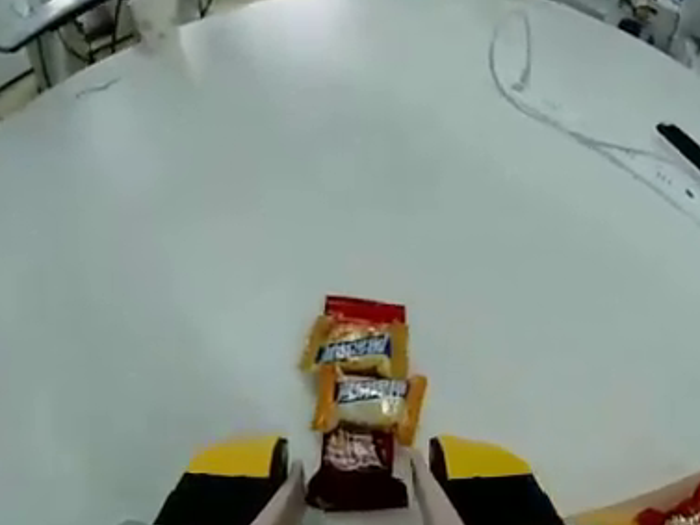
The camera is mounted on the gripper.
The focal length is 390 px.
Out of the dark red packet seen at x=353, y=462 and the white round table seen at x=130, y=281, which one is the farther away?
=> the white round table
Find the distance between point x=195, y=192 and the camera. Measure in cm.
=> 24.3 centimeters
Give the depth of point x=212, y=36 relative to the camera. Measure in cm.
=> 44.7 centimeters
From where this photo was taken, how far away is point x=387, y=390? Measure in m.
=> 0.140 meters
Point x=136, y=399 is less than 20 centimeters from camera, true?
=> yes
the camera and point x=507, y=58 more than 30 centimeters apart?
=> yes
